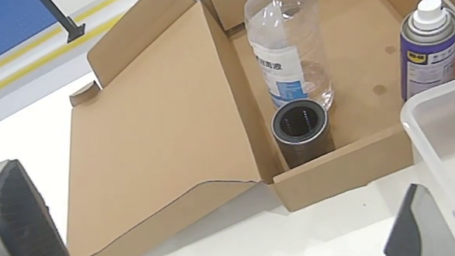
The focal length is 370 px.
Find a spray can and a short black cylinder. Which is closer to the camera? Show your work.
Spray can: pixel (429, 34), depth ≈ 28.8 cm
Short black cylinder: pixel (302, 133), depth ≈ 35.0 cm
Comparison: 28.8 < 35.0
Closer to the camera: spray can
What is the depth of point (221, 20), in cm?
51.7
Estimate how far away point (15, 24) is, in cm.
247.1
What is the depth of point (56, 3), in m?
2.40
